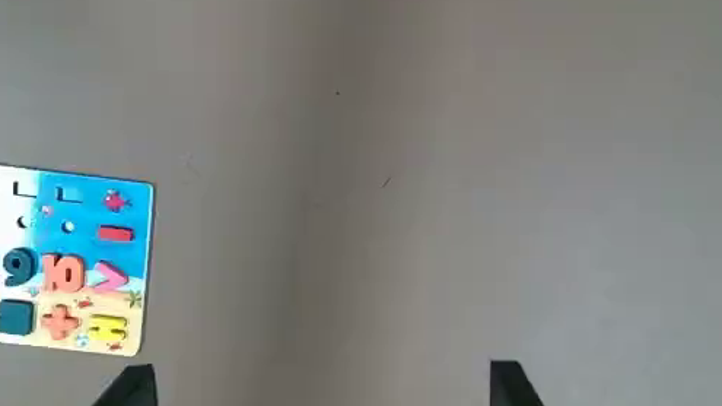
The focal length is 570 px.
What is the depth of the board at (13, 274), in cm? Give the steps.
Physical size ≈ 17.8 cm
Endpoints: (6, 342), (24, 169)
Apparent size = √((24 - 6)² + (342 - 169)²) = 174 px
Distance = focal length · physical size / apparent size = 570 · 17.8 / 174 = 58.3 cm
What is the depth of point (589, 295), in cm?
58.1
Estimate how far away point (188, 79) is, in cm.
55.5
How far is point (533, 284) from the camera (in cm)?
57.9
